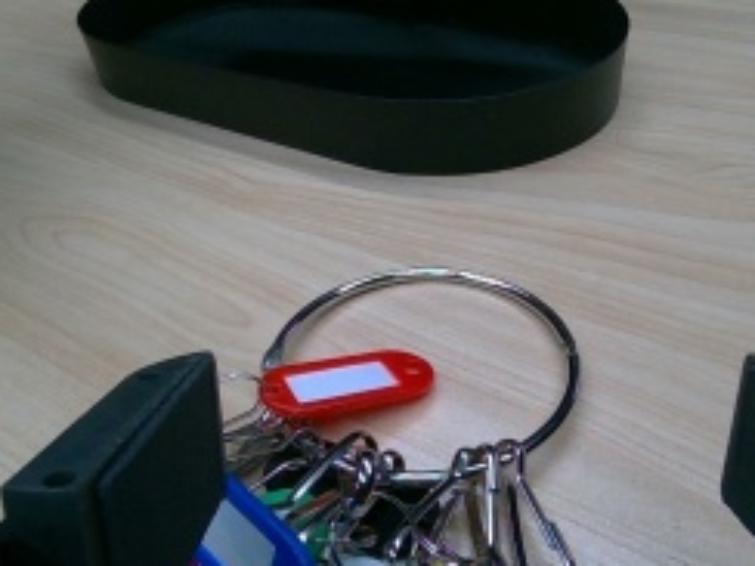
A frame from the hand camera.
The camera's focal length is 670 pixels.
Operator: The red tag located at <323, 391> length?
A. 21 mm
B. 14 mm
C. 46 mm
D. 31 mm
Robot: C
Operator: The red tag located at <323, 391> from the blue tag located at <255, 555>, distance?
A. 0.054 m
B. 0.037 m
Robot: A
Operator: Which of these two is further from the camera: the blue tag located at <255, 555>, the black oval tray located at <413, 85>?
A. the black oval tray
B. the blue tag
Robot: A
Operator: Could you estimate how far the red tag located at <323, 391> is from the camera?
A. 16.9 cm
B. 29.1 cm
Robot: A
